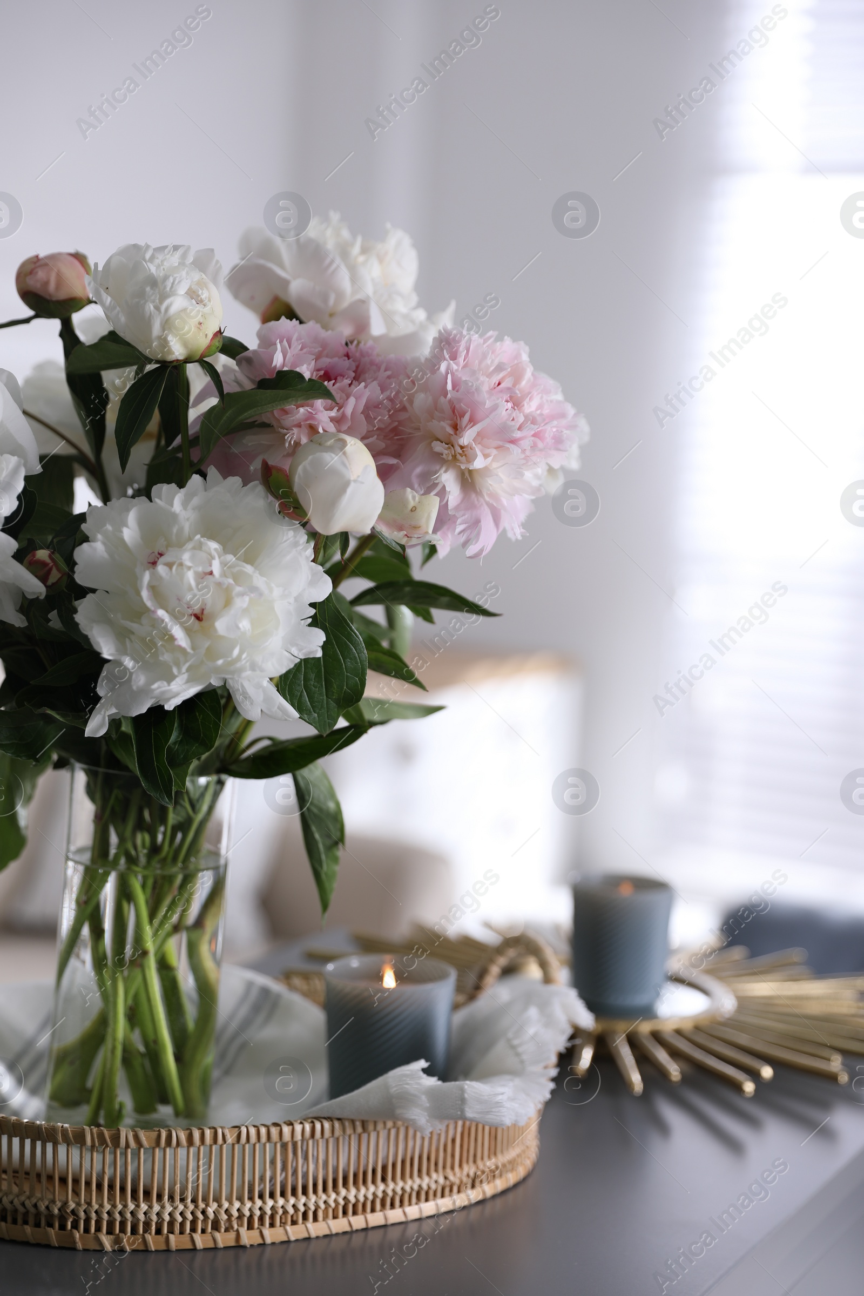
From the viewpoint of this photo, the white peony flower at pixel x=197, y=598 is 92.7 centimetres away.
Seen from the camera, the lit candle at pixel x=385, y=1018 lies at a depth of 112.5 centimetres.
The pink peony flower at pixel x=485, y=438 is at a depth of 98.1 centimetres.
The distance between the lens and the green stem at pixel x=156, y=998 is 108.6 centimetres.
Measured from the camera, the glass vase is 107.7 centimetres away.
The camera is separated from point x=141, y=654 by 93.2 centimetres.
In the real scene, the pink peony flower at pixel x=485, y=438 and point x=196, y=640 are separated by 19.2 centimetres, point to point.
